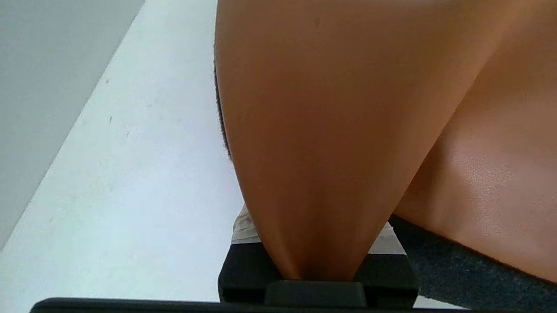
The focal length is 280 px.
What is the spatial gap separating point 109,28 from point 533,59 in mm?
250

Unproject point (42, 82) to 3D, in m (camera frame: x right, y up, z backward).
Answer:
(-0.135, 0.044, -0.162)

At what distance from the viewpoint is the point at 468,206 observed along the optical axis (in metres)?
0.130

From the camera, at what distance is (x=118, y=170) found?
216mm

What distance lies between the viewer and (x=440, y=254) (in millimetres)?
132

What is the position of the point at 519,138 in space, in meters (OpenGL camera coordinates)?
(0.106, 0.009, -0.125)

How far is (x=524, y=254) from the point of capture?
0.126 meters

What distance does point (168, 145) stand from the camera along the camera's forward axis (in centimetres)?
23.0

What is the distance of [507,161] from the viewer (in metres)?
0.127

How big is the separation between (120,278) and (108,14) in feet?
0.592

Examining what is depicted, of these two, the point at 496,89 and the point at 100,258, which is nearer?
the point at 496,89

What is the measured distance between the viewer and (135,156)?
0.730ft

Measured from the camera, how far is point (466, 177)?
130 millimetres

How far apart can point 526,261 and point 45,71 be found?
264 millimetres

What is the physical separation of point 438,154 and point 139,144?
0.686 ft

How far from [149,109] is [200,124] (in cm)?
4.5

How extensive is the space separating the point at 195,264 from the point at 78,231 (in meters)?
0.084

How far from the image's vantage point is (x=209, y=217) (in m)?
0.208

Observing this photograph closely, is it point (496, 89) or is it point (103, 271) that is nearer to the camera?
point (496, 89)

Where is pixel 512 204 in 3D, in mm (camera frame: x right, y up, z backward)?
(104, -20, -126)

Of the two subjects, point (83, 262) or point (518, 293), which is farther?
point (83, 262)
